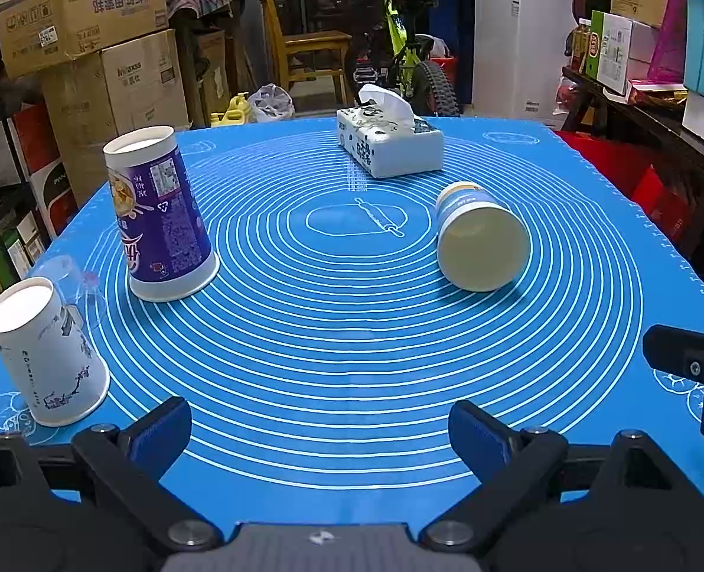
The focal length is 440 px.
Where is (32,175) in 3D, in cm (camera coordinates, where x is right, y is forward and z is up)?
(-88.4, 96.7, 31.7)

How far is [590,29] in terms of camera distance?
38.84 inches

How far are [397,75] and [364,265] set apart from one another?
104.1cm

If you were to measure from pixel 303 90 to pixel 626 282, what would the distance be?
2.42 metres

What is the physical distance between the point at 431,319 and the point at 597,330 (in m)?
0.13

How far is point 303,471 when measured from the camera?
214 millimetres

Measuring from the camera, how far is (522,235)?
11.74 inches

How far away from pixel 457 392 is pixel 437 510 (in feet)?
0.26

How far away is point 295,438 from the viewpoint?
230 mm

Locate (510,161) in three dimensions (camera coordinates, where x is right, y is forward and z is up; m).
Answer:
(0.207, 0.532, 0.162)

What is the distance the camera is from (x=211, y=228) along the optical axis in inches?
16.15

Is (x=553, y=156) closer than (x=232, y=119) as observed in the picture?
Yes

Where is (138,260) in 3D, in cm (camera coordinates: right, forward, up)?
(-16.1, 30.7, 2.0)

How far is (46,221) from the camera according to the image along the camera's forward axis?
105.3 centimetres

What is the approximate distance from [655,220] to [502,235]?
759 millimetres

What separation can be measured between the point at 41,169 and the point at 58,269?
3.328 feet

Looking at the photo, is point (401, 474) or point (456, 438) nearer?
point (456, 438)

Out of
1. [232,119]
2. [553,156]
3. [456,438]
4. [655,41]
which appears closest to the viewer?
[456,438]

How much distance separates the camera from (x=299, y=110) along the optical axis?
2102 mm

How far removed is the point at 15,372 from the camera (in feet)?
0.66

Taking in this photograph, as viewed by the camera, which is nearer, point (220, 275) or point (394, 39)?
point (220, 275)

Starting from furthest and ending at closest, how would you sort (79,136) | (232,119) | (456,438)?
(232,119) → (79,136) → (456,438)

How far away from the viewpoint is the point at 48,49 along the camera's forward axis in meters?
0.74
